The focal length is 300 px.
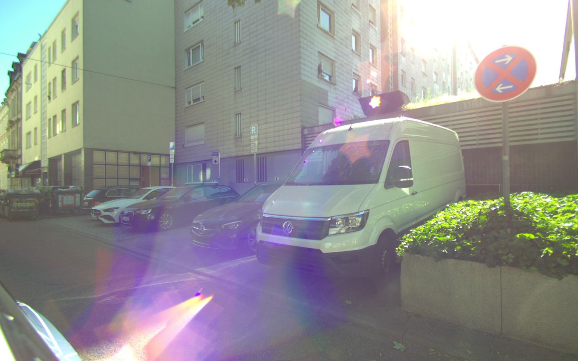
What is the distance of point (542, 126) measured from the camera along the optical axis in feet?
29.8

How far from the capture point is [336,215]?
3.78 metres

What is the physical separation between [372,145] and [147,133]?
1972cm

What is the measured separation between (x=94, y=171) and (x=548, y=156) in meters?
22.5

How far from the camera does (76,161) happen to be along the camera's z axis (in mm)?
20620

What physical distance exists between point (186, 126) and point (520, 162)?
63.0ft

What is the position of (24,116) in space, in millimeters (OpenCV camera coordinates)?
(-26164, -6174, 30188)

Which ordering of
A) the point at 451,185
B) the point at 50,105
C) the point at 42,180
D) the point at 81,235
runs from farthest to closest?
the point at 42,180 > the point at 50,105 > the point at 81,235 > the point at 451,185

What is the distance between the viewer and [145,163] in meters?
21.4

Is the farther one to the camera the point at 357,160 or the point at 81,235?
the point at 81,235

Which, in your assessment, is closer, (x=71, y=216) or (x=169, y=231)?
(x=169, y=231)

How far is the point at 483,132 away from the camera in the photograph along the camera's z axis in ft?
33.1

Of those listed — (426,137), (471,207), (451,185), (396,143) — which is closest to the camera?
(396,143)

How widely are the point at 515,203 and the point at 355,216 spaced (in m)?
2.97

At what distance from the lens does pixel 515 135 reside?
9.67 m

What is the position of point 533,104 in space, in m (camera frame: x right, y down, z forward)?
(7.64, -2.24, 9.23)

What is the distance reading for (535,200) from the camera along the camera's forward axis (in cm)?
443

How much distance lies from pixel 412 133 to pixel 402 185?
1227 mm

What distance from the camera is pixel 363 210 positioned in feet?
12.2

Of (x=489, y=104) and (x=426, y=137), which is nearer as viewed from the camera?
(x=426, y=137)

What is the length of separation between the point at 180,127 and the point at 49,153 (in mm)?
10858

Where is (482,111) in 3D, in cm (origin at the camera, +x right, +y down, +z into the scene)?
(700, -233, 1060)

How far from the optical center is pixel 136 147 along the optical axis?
20.6 metres
